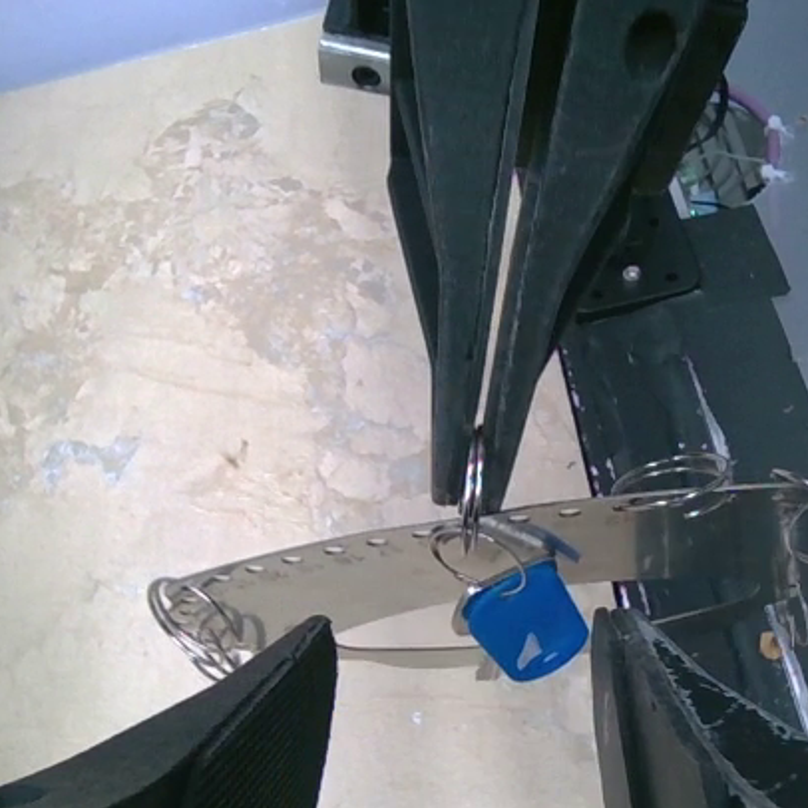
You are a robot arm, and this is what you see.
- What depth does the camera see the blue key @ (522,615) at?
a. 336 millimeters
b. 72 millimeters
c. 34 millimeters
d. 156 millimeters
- d
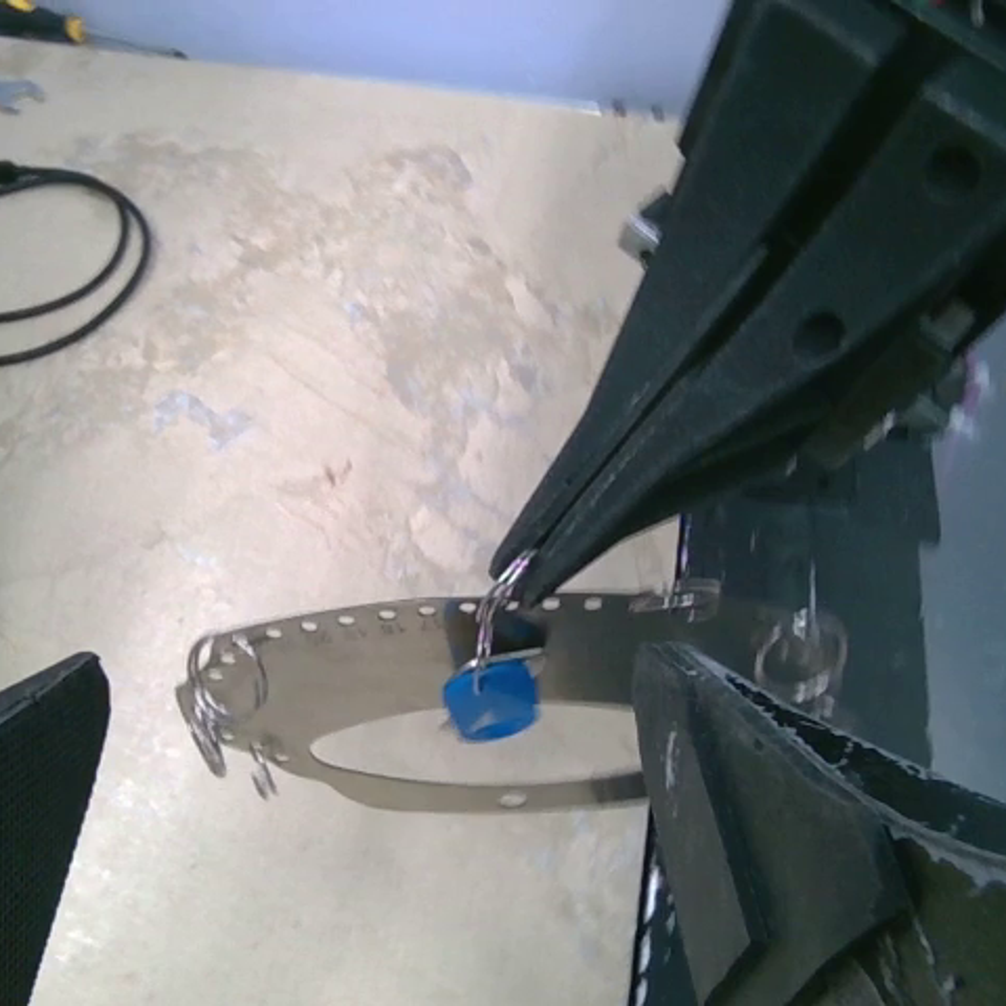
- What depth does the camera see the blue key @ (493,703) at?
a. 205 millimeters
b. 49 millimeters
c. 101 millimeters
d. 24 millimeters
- a
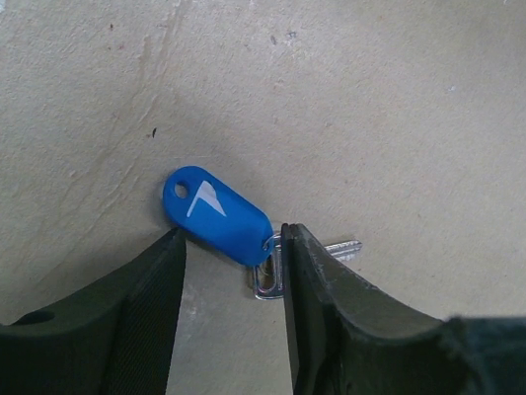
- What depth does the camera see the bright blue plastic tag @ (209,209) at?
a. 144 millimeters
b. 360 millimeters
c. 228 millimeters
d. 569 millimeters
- a
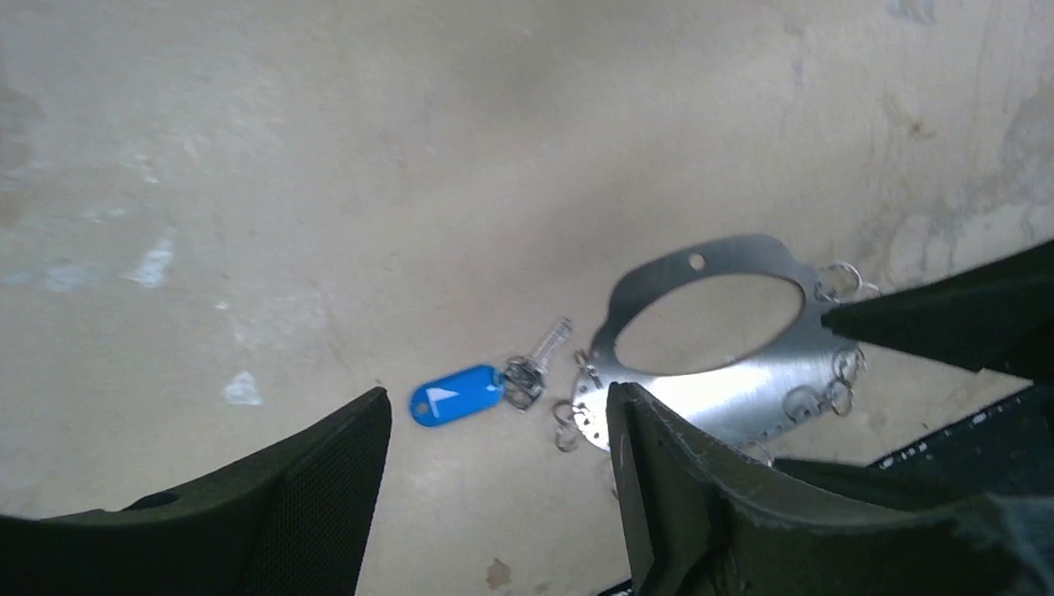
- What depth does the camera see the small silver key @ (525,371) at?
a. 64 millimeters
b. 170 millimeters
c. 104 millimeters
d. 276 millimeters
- d
